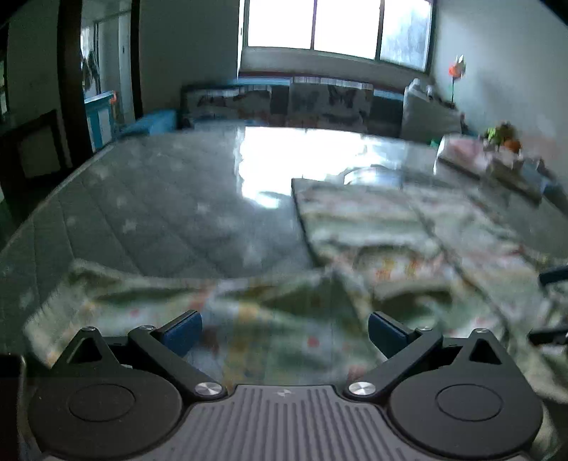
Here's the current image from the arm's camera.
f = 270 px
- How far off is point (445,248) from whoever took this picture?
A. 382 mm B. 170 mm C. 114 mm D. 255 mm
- D. 255 mm
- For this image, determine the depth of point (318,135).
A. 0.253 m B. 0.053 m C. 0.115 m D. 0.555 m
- D. 0.555 m
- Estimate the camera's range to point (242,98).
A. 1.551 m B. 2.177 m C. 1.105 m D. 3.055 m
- A. 1.551 m
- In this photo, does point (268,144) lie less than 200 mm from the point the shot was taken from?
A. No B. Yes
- A. No
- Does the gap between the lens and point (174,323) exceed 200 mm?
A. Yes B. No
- B. No
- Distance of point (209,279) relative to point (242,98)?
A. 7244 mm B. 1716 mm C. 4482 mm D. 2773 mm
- B. 1716 mm
